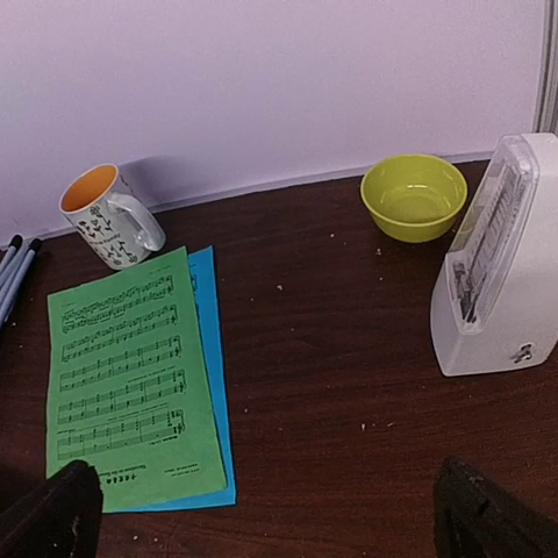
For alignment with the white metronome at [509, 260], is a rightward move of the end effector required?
yes

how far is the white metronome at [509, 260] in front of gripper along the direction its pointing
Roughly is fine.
Looks like 13 cm.

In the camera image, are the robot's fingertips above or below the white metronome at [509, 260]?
In the camera image, the robot's fingertips are below the white metronome at [509, 260].

